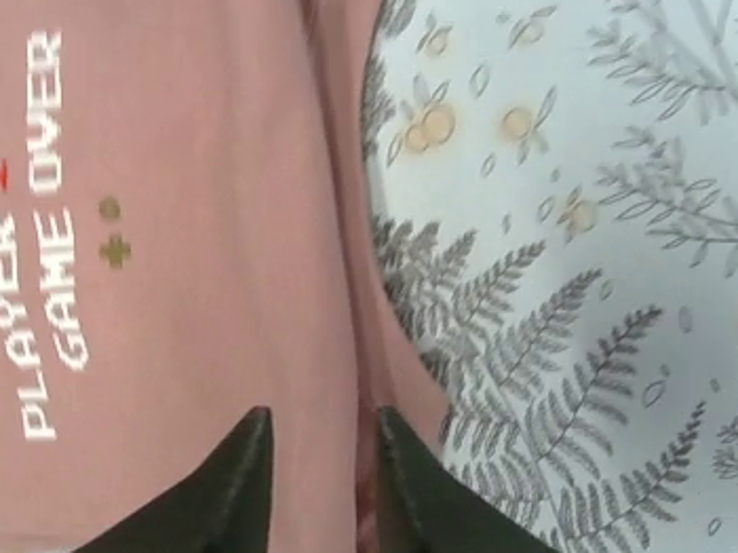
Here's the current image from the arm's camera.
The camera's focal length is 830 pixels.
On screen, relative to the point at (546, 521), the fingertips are higher.
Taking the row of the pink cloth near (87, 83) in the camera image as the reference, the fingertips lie below it.
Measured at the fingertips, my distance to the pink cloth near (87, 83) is 6.7 in.
